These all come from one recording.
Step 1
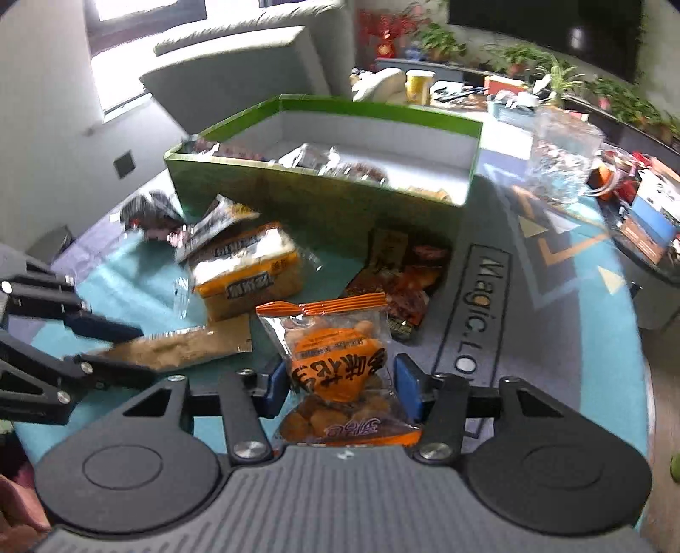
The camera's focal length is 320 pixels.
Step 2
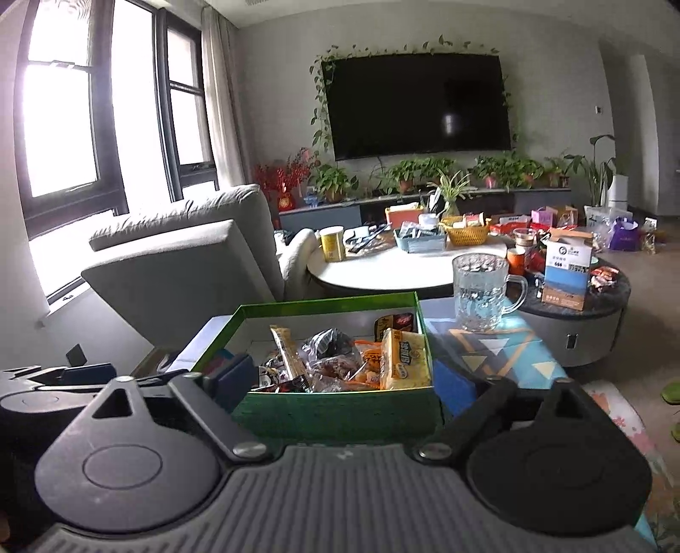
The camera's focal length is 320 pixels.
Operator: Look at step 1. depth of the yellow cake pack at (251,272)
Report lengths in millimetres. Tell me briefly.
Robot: 188 millimeters or so.
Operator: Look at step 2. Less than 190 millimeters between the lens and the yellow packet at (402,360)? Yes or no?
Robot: No.
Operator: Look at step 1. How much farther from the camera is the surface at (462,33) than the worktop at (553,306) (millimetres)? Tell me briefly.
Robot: 1539 millimeters.
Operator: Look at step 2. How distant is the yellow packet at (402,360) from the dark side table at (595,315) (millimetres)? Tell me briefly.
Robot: They're about 800 millimeters apart.
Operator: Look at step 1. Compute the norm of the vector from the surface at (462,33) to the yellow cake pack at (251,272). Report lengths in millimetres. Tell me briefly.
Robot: Somewhere around 2657 millimeters.
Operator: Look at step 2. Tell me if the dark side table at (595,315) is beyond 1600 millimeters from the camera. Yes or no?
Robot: No.
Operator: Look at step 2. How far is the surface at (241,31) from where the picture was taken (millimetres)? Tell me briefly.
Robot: Its depth is about 2147 millimeters.
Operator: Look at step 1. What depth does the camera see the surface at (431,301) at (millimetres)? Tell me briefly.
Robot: Roughly 213 millimeters.
